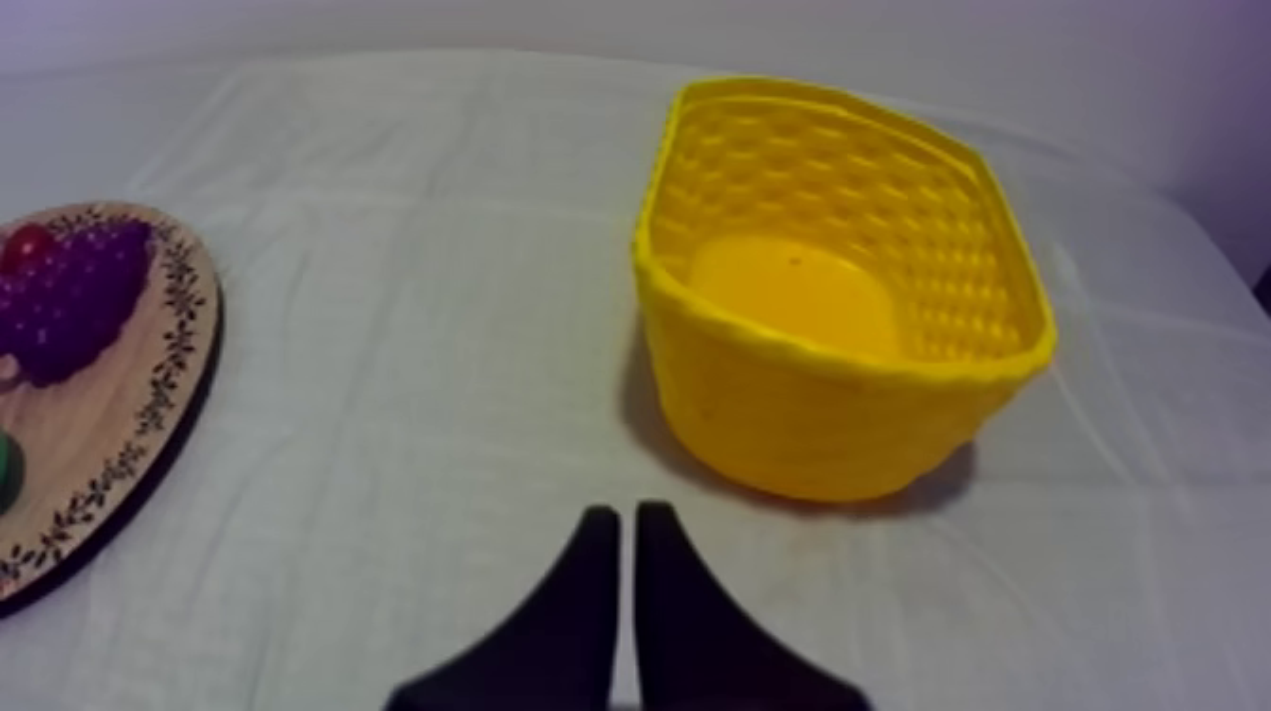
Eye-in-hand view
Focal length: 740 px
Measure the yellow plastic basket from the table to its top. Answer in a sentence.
In this pose, the height of the yellow plastic basket is 10.4 centimetres.
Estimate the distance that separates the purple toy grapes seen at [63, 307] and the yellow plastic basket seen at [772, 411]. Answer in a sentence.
From the purple toy grapes seen at [63, 307] to the yellow plastic basket seen at [772, 411] it is 34.4 centimetres.
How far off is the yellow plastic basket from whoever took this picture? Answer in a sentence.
Judging by eye, the yellow plastic basket is 26.8 centimetres from the camera.
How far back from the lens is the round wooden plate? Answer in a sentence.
The image puts the round wooden plate at a depth of 26.8 centimetres.
